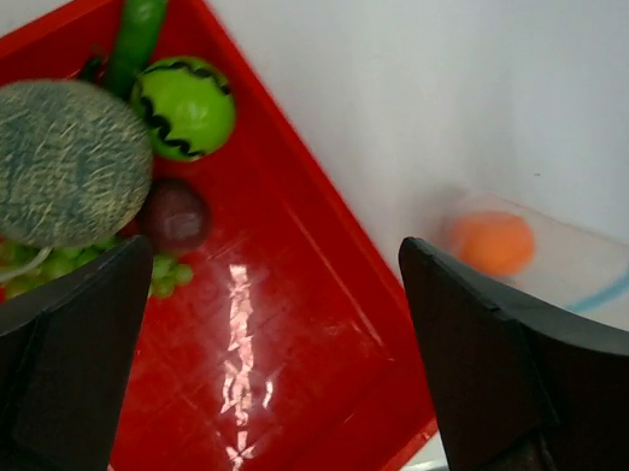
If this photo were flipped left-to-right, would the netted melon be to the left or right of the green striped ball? right
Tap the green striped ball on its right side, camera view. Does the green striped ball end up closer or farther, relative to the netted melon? closer
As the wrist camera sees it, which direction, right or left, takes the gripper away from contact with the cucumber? right
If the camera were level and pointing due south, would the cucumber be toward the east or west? east
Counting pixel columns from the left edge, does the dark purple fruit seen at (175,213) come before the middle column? yes
